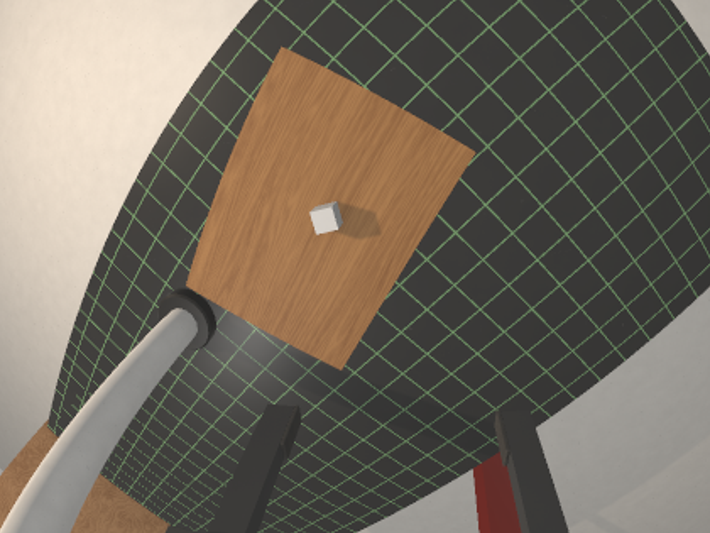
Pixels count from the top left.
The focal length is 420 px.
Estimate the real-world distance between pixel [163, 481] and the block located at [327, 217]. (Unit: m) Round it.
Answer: About 0.73m.
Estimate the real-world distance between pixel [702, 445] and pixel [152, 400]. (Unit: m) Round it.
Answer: About 2.27m.
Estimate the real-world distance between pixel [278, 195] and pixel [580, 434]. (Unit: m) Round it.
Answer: About 1.60m.
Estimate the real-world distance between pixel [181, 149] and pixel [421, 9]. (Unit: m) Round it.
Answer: About 0.33m.
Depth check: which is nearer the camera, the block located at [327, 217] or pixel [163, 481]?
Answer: The block located at [327, 217].
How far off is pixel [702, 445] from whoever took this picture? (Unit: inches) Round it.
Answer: About 55in.
